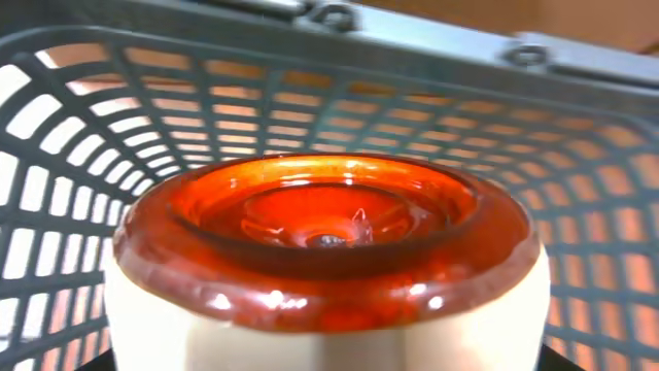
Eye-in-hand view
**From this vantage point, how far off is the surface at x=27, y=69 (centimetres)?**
Around 15.2 cm.

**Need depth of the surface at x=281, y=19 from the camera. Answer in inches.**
It's about 5.4 in away.

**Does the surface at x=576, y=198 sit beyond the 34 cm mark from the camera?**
Nope.

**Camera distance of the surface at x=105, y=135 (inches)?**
Depth: 8.5 in.

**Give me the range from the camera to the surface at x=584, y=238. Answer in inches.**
Roughly 10.6 in.

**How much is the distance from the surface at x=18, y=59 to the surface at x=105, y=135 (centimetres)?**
7.5 cm or so.

